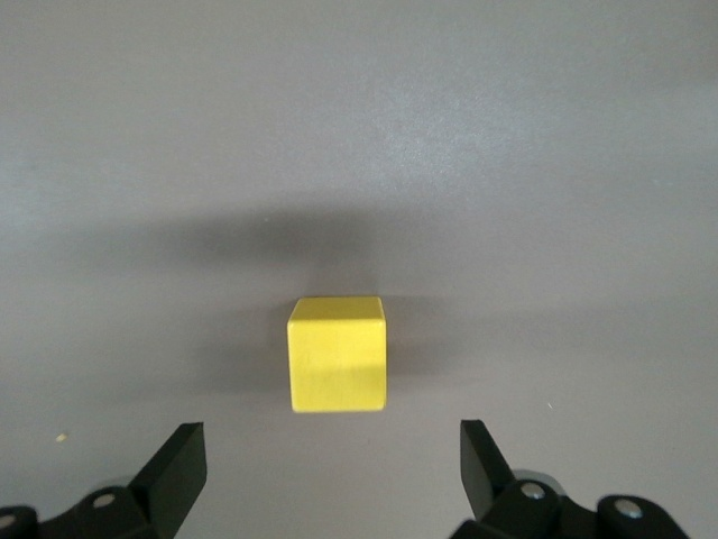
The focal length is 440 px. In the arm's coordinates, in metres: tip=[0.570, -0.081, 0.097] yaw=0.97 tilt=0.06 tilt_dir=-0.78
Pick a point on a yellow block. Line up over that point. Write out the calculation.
Yellow block: pixel (334, 334)
Going straight down, the gripper lands at: (340, 372)
Offset right in the picture ≈ -0.003 m
Offset up in the picture ≈ 0.020 m
Picture right, in the arm's axes = (cos(yaw), sin(yaw)) = (cos(0.97), sin(0.97)) = (0.565, 0.825)
Picture up, in the arm's axes = (-sin(yaw), cos(yaw)) = (-0.825, 0.565)
Move = offset right · picture right + offset up · picture up = -0.003 · (0.565, 0.825) + 0.020 · (-0.825, 0.565) = (-0.018, 0.009) m
Target = tip + move = (0.570, -0.081) + (-0.018, 0.009) = (0.552, -0.072) m
Distance to move = √((-0.018)² + 0.009²) = 0.02012 m
Lined up before moving (within 0.02 m)? 0.02012 ≥ 0.02, so no
